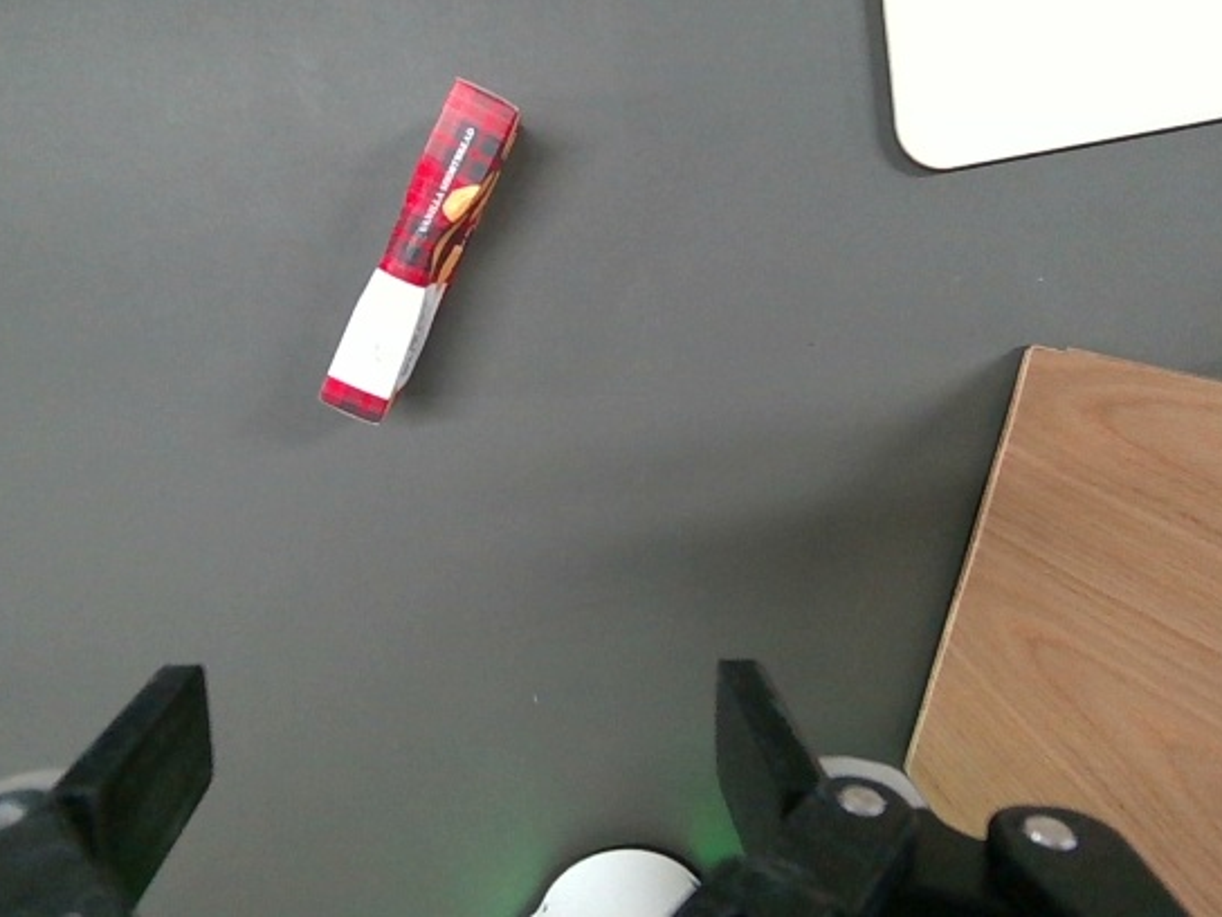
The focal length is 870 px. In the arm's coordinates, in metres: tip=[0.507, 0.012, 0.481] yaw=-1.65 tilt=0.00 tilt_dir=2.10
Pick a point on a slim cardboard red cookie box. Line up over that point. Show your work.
Slim cardboard red cookie box: at (423, 252)
Where the gripper would land: (502, 351)
Error right in the picture ≈ -0.047 m
Error up in the picture ≈ 0.073 m
Picture right, in the arm's axes = (cos(yaw), sin(yaw)) = (cos(-1.65), sin(-1.65)) = (-0.079, -0.997)
Picture up, in the arm's axes = (-sin(yaw), cos(yaw)) = (0.997, -0.079)
Move = error right · picture right + error up · picture up = -0.047 · (-0.079, -0.997) + 0.073 · (0.997, -0.079) = (0.076, 0.041) m
Goal = tip + move = (0.507, 0.012) + (0.076, 0.041) = (0.583, 0.053) m
Distance to move = √(0.076² + 0.041²) = 0.086 m
Lined up before moving (within 0.02 m)? 0.086 ≥ 0.02, so no
